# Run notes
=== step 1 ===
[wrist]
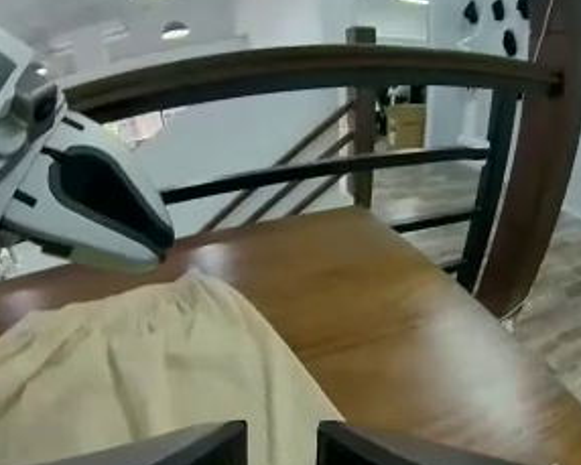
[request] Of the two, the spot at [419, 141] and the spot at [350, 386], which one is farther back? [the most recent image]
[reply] The spot at [419, 141] is deeper.
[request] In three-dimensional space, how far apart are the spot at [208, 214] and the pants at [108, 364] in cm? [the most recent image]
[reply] 194.0 centimetres or so.
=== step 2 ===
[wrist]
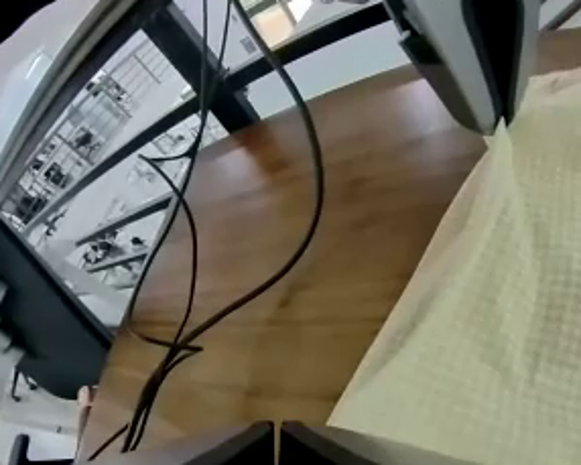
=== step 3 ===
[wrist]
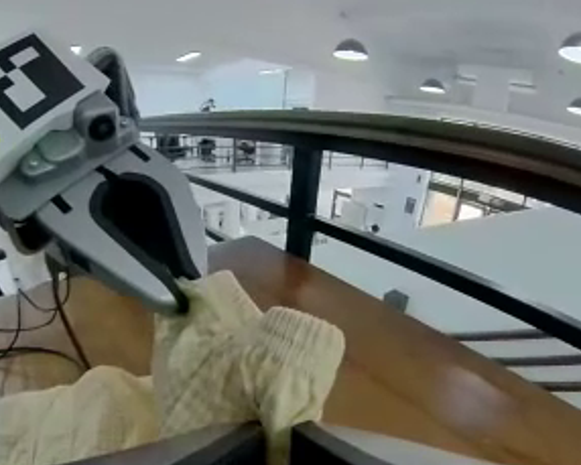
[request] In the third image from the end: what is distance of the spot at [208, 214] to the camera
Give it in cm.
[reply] Estimated at 213.4 centimetres.
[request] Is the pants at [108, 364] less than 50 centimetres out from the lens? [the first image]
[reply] yes
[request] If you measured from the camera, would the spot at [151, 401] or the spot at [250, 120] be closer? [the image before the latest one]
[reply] The spot at [151, 401] is the nearer one.
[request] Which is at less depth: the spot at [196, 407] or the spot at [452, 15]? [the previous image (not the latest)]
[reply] The spot at [452, 15] is nearer the lens.
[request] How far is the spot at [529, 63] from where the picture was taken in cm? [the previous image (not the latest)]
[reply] It's about 15.2 centimetres away.
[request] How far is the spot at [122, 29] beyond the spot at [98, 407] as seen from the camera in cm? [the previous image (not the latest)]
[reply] Estimated 16.9 centimetres.
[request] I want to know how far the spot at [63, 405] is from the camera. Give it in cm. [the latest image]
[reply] I'd estimate 21.5 centimetres.
